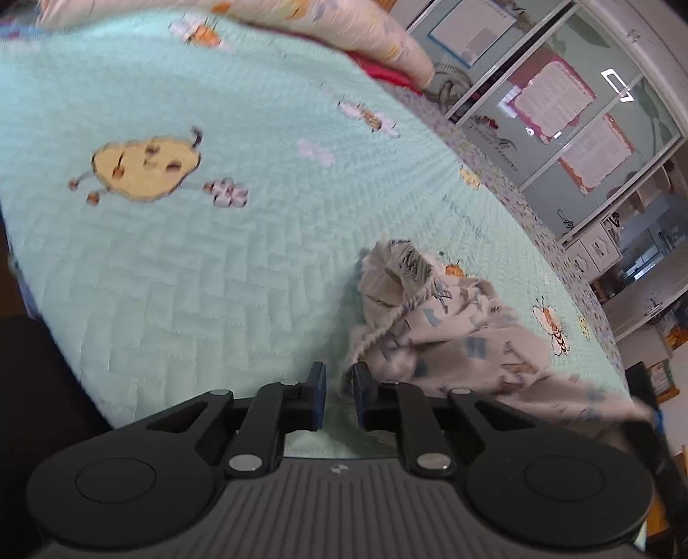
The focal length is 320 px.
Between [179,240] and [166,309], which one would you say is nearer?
[166,309]

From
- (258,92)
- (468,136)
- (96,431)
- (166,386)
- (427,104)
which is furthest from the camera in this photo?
(468,136)

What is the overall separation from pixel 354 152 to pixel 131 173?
303 mm

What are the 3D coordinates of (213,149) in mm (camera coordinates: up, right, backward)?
(126, -112, -250)

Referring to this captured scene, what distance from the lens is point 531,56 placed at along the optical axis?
151.1cm

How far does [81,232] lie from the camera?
0.142m

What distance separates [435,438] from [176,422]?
65 millimetres

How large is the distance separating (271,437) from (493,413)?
0.059m

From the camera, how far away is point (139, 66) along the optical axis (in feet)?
0.813

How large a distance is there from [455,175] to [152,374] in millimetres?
716

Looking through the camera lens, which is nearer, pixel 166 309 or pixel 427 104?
pixel 166 309

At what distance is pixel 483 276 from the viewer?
0.439m

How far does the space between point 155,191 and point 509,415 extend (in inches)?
9.24

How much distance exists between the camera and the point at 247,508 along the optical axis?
0.144ft

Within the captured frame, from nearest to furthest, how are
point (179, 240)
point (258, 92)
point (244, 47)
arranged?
1. point (179, 240)
2. point (258, 92)
3. point (244, 47)

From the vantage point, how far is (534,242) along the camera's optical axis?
0.891 metres

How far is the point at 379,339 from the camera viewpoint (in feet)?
0.572

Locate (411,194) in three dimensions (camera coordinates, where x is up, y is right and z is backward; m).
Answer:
(0.142, 0.105, -0.446)

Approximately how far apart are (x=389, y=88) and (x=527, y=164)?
1.579 m

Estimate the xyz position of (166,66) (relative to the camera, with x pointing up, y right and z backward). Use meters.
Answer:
(0.275, -0.212, -0.277)

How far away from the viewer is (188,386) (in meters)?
0.142

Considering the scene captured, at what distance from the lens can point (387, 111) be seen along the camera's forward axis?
0.657m

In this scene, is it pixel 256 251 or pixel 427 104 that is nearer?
pixel 256 251
